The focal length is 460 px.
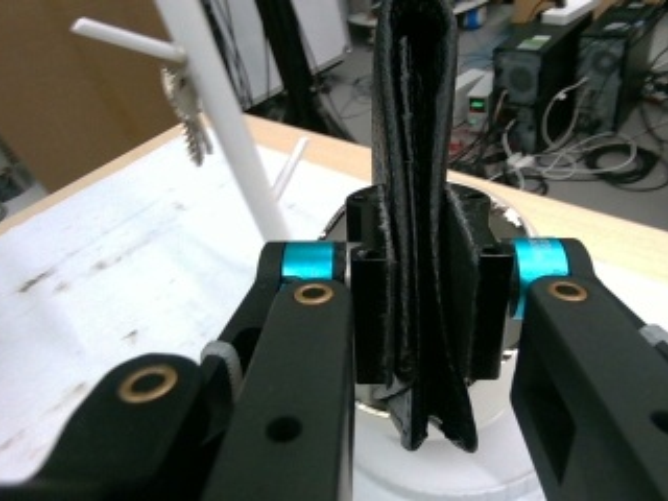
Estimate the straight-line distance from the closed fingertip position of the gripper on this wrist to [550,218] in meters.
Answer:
0.31

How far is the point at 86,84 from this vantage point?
1764 mm

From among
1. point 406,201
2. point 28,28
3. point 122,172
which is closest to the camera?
point 406,201

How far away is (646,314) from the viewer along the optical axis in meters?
0.27

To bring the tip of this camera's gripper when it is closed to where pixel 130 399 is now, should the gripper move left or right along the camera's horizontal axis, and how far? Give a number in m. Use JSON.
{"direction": "left", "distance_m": 0.044}

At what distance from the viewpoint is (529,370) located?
2.99 inches

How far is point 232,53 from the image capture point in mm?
1240

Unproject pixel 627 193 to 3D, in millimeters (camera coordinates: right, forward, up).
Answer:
(857, 1244, 168)

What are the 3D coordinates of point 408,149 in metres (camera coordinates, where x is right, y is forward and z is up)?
(0.016, 0.094, 0.021)

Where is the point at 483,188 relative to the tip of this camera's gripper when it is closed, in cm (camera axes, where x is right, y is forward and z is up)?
(12.5, 31.6, 6.6)

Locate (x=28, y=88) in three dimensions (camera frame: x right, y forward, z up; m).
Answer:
(-1.050, 1.668, 0.560)

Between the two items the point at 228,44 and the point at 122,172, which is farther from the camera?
the point at 228,44

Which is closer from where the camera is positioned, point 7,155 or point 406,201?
point 406,201

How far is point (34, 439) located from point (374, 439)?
23.8 cm

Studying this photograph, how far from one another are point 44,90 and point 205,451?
6.587 ft

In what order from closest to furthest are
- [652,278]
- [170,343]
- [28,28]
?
[652,278] < [170,343] < [28,28]

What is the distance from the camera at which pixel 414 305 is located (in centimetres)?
9.3

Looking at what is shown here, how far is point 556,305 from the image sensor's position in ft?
0.22

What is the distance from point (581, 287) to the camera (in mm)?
72

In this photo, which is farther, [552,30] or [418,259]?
[552,30]

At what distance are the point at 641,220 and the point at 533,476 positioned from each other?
1.21 m

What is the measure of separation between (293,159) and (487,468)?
0.23 metres

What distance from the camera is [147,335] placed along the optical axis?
1.223 feet

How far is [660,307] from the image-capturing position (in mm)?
266

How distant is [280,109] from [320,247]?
148.6cm

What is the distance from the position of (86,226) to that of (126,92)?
1546 mm

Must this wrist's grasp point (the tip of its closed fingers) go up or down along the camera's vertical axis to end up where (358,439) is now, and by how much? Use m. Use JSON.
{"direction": "down", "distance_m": 0.097}
